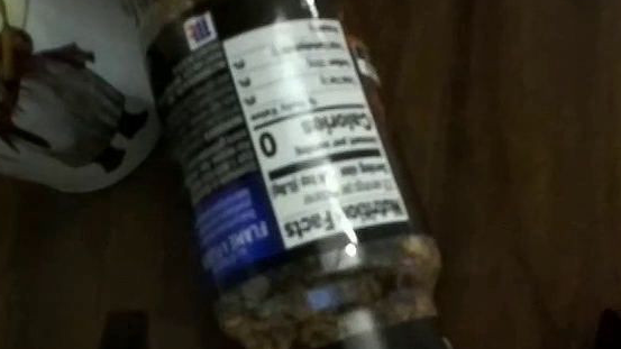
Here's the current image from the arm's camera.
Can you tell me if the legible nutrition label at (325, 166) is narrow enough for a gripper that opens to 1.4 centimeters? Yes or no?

no

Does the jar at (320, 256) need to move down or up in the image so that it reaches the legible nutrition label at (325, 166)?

up

